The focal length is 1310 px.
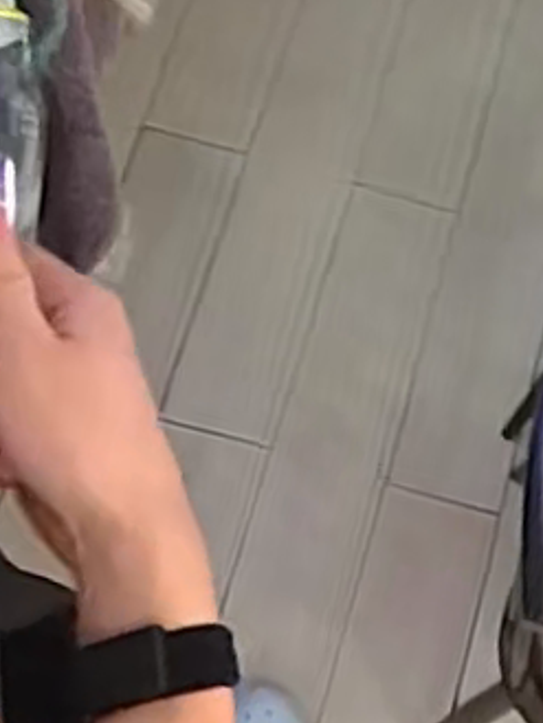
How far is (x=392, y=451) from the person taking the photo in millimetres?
1701

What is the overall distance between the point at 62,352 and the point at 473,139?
1.444m

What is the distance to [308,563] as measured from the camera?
1624 millimetres

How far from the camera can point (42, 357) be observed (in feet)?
1.514

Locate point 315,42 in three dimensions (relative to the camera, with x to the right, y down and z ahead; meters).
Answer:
(0.064, -0.457, 1.885)

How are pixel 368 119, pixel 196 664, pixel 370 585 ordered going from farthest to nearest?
pixel 368 119, pixel 370 585, pixel 196 664

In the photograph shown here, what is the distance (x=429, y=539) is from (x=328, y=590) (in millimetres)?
150

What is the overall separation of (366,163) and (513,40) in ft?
1.051

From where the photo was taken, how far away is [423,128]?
6.028 ft

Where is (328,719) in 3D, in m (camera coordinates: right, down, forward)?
(0.071, 0.441, 1.605)

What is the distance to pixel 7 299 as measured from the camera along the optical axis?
1.523 feet

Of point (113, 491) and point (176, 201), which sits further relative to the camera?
point (176, 201)

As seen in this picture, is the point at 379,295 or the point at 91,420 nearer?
the point at 91,420

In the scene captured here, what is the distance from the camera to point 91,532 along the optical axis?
0.453m

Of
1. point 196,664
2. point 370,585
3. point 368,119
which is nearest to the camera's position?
point 196,664

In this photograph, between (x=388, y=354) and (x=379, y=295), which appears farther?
(x=379, y=295)

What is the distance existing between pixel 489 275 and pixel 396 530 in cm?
44.7

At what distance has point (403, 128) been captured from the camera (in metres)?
1.833

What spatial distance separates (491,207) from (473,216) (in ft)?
0.107

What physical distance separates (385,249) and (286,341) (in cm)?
31.7

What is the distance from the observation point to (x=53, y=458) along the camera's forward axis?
45.8 centimetres

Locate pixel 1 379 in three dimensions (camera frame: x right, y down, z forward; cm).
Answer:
(-9.3, 0.6, 46.0)

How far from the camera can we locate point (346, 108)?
6.054 feet
